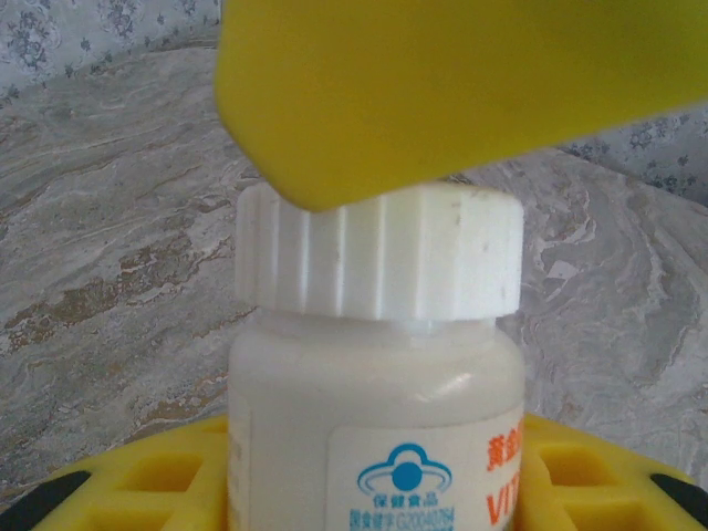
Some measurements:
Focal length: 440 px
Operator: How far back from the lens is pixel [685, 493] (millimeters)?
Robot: About 56 mm.
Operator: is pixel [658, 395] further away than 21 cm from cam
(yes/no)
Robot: Yes.
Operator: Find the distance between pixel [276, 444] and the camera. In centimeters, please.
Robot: Around 5.0 cm.
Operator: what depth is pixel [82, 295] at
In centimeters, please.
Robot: I'd say 26.6 cm.
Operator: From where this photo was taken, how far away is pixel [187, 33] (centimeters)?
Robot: Roughly 56.5 cm.
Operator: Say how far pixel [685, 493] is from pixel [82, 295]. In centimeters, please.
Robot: Estimated: 30.0 cm.
